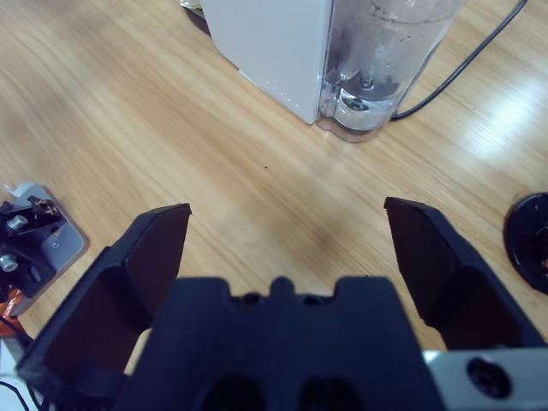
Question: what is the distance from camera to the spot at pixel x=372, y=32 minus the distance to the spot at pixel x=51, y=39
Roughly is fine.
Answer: Roughly -192 mm.

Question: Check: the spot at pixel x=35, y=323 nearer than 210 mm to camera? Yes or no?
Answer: No.

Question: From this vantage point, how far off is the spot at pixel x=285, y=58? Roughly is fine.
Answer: Roughly 243 mm.

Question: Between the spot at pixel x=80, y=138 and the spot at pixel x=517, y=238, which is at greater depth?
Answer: The spot at pixel x=80, y=138.

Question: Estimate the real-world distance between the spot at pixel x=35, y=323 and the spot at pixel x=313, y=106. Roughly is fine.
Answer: Roughly 372 mm.

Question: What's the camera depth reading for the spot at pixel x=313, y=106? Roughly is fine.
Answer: Roughly 272 mm.

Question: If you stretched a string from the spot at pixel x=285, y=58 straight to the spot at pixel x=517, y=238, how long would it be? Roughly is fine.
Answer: Roughly 293 mm.

